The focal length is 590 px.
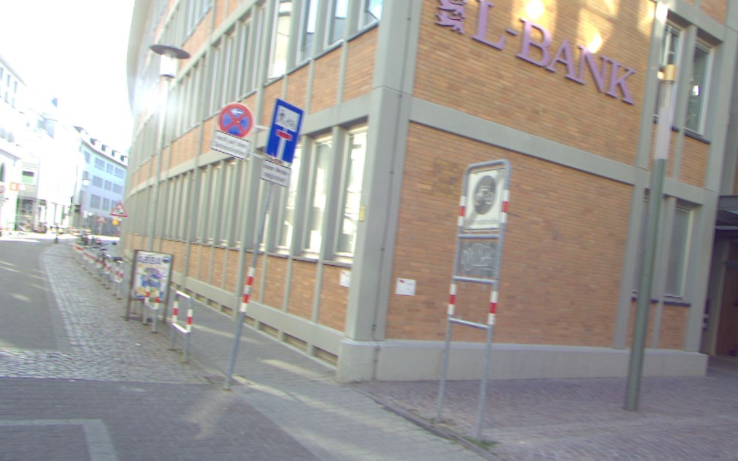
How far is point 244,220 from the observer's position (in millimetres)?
12356

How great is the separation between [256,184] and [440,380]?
19.9 ft

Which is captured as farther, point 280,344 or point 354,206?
point 280,344

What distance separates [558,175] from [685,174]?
11.8 feet

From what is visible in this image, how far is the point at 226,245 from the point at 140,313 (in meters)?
2.70

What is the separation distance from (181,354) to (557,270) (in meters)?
5.96

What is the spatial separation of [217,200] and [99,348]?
6790 millimetres

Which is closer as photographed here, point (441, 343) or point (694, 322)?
point (441, 343)

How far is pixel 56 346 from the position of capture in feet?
26.0

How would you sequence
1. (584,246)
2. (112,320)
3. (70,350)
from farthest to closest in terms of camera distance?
1. (112,320)
2. (584,246)
3. (70,350)

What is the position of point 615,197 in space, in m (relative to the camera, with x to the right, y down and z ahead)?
(4.38, -0.57, 10.19)

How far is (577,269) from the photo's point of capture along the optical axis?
32.1ft

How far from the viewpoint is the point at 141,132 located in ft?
108

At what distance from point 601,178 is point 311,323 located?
215 inches

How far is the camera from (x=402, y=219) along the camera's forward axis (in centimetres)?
810

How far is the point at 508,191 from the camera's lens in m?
5.44

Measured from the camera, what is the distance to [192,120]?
19.2m

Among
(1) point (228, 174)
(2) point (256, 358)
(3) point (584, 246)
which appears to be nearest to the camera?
(2) point (256, 358)

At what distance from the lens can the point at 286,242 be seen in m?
10.8

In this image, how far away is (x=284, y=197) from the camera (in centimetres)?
1118

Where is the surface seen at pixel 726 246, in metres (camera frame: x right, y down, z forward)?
(10.39, 0.40, 16.24)

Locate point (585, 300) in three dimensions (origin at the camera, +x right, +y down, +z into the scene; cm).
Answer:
(378, 116, 990)

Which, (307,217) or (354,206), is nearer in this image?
(354,206)
